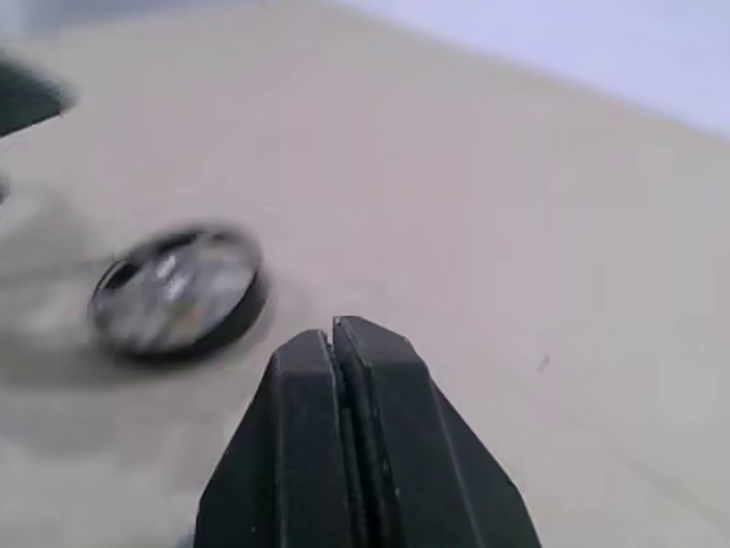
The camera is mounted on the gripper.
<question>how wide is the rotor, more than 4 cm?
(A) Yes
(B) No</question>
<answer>(A) Yes</answer>
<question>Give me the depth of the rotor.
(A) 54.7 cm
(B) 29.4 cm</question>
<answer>(B) 29.4 cm</answer>
